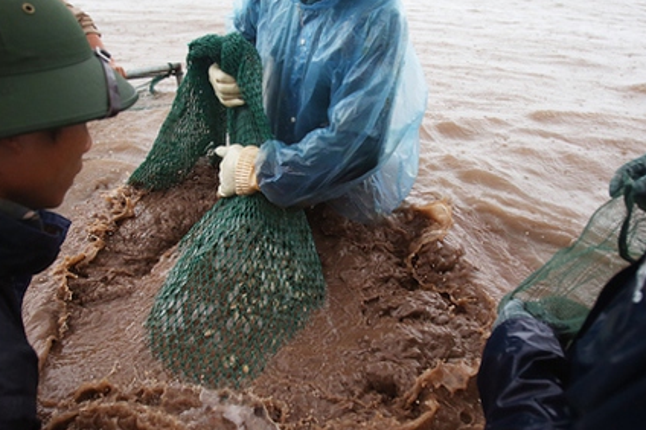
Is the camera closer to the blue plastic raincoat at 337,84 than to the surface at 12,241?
No

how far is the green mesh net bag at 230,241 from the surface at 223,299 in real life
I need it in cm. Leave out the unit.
11.5

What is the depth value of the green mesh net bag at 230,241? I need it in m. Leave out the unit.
1.201

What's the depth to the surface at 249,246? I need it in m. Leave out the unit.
1.210

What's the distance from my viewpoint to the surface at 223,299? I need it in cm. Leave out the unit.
116.5

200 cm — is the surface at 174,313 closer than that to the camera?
Yes

